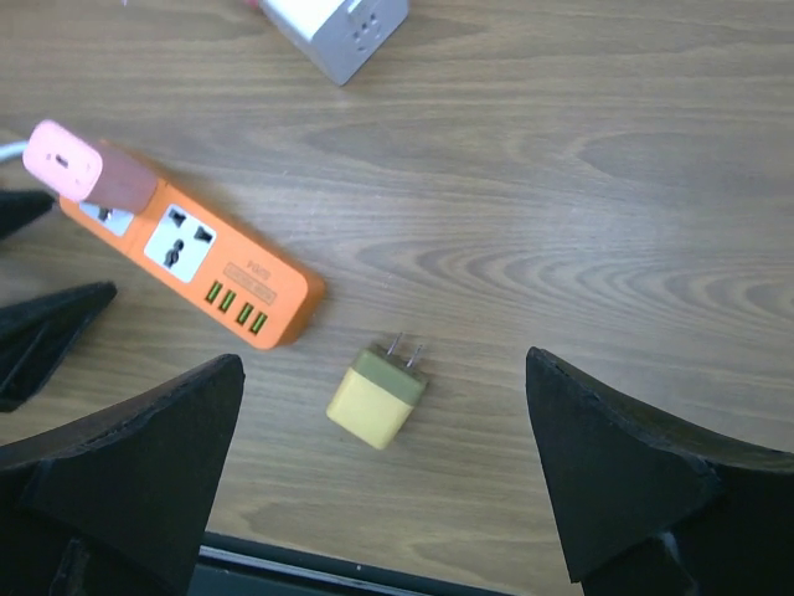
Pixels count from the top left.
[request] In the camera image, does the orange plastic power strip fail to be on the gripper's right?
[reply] yes
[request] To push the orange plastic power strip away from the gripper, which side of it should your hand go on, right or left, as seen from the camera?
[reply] right
